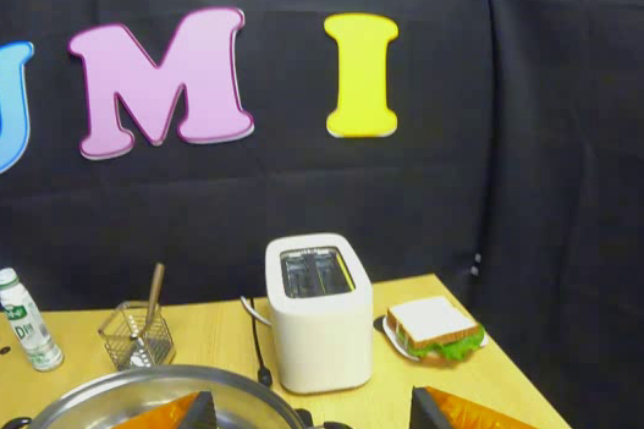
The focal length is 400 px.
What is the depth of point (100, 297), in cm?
85.0
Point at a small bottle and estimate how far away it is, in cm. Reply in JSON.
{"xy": [26, 322], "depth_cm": 49.2}
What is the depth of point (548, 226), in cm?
82.4
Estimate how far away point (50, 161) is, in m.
0.712
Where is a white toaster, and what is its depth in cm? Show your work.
Position in the image: (319, 285)
Edges: (271, 318), (372, 306)
Span in the image = √((372 − 271)² + (318 − 306)²) = 102 px
True span ≈ 11.6 cm
Distance = focal length × true span / span in the image = 400 × 11.6 / 102 = 45.5 cm
